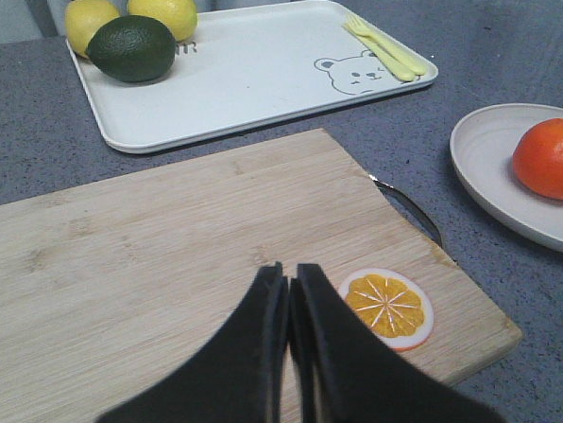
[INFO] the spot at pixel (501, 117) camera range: 0.450 metres.
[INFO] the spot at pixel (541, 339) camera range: 0.297 metres.
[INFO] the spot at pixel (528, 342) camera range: 0.295 metres.
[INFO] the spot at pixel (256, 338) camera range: 0.084 metres.
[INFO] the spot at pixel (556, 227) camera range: 0.368 metres.
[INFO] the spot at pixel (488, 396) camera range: 0.269 metres.
